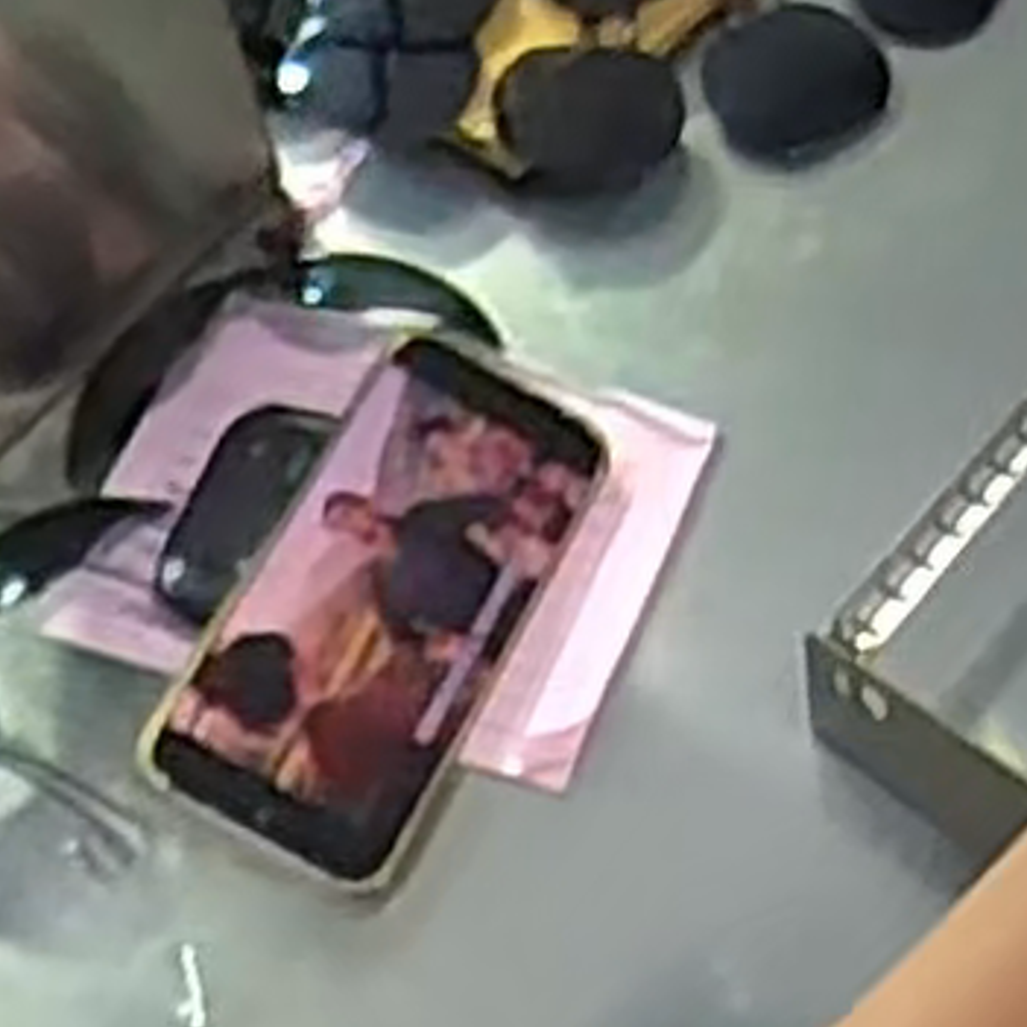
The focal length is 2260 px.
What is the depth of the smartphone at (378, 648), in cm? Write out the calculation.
Edge pixels: (520, 375), (243, 839)
Real span parallel to the image plane ~ 15.4 cm
Span in pixels = sqrt((520 - 243)**2 + (839 - 375)**2) = 540 px
Distance from the camera = focal length * real span / span in pixels = 2260 * 15.4 / 540 = 64.5 cm
